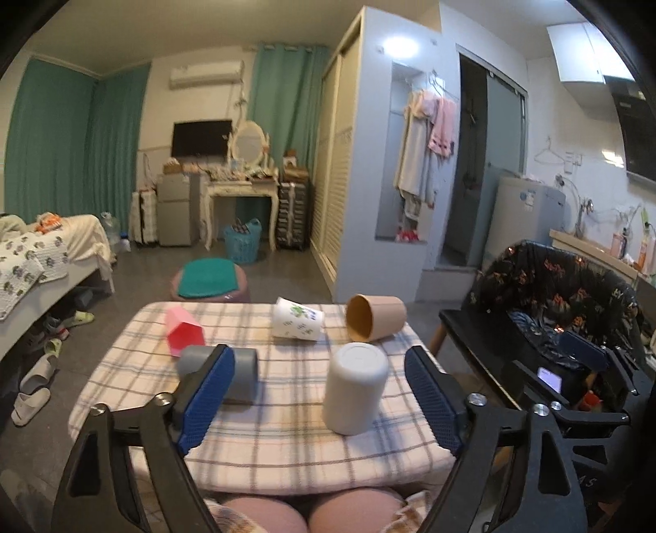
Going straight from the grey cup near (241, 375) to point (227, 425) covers 7.0 cm.
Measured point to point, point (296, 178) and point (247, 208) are 64.4 cm apart.
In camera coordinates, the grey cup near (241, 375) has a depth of 27.2 cm.
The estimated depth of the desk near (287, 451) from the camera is 23.7 cm.
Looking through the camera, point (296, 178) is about 236.9 cm away.
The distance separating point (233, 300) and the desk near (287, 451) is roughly 49.8 cm.
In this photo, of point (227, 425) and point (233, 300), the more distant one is point (233, 300).
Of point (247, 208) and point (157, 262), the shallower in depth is point (157, 262).
